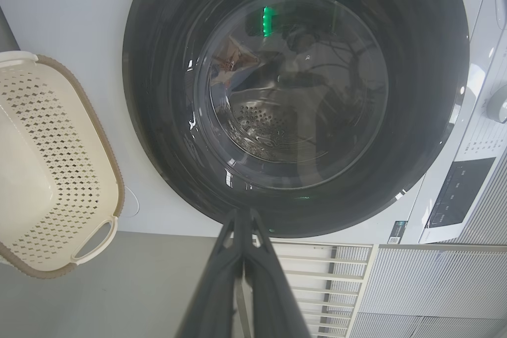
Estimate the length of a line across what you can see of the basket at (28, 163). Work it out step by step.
Physical size ≈ 26.9 cm
Opposite edges: (28, 53), (28, 274)
Apparent size = 274 - 53 = 221 px
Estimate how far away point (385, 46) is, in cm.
29.8
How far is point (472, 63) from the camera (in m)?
0.286
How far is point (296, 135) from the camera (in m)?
0.393
